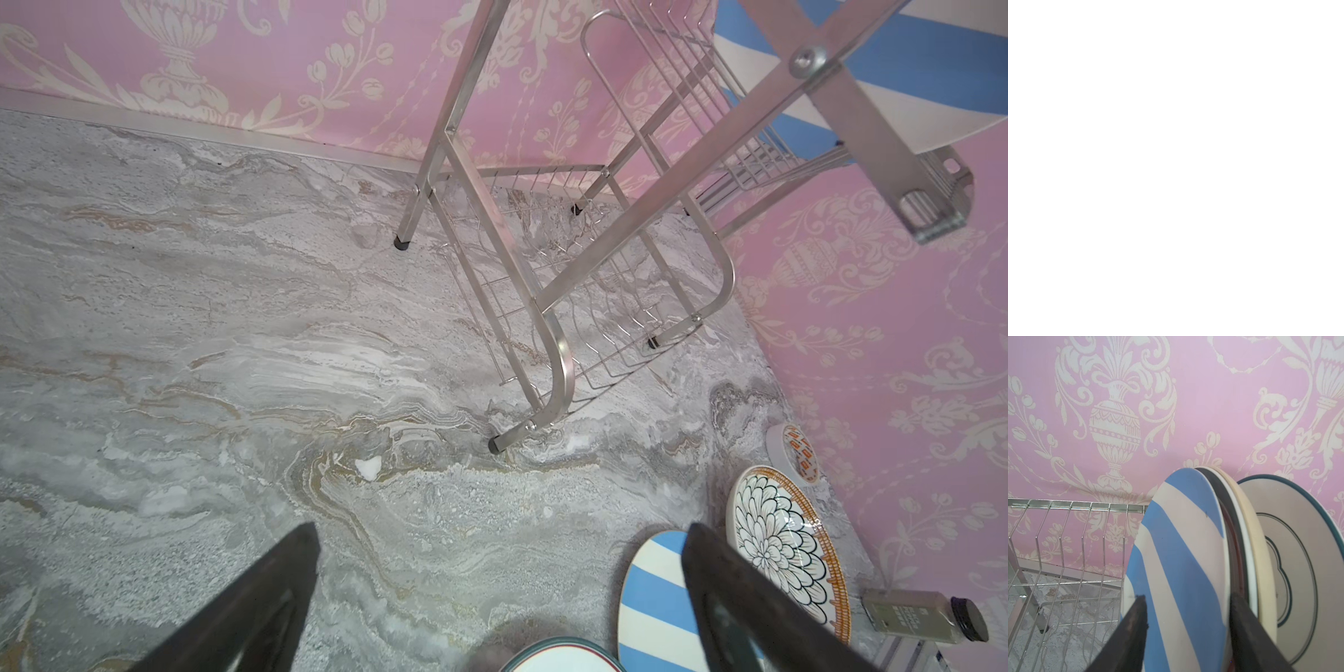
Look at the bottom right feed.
Would moving the gripper 35 millimeters in its pointing direction leave it still before the green-rimmed plate at (1316,549)? yes
Lateral offset direction of the cream plate at (1249,522) relative to the TCP: left or right? right
Give the distance from the end effector fingertips to the blue-and-white striped plate at (1179,549). No need to be exact. 54 millimeters
